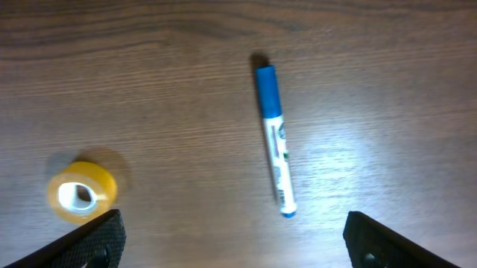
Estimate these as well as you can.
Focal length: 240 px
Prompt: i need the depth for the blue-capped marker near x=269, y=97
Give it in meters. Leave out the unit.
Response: 0.179

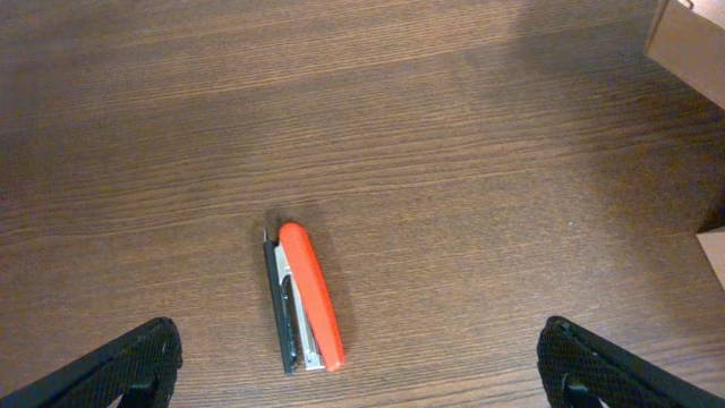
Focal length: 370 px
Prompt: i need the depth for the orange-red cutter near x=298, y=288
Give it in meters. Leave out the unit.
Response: 0.255

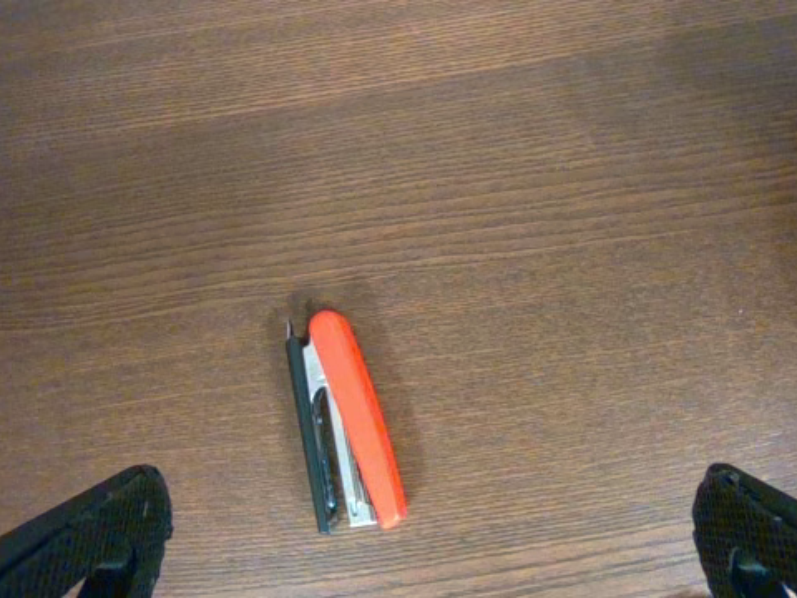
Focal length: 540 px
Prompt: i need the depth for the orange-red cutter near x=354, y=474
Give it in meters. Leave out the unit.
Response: 0.251

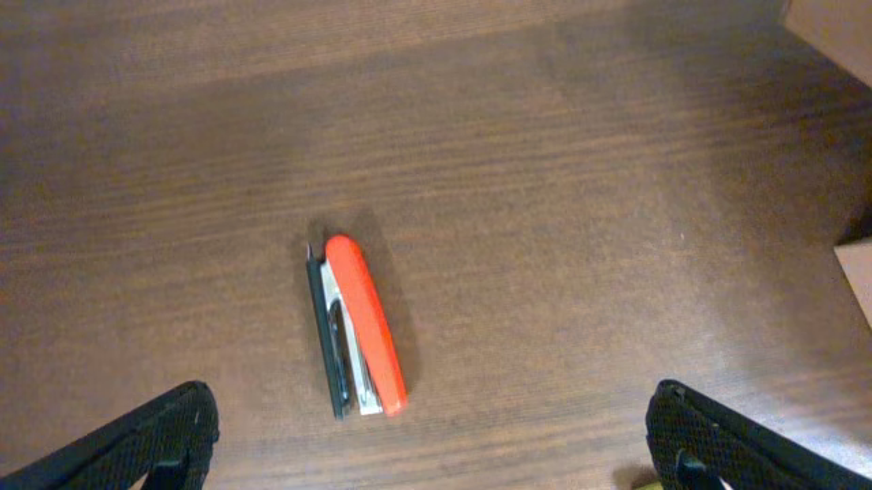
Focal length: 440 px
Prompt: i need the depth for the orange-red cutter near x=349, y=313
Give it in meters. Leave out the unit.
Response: 0.250

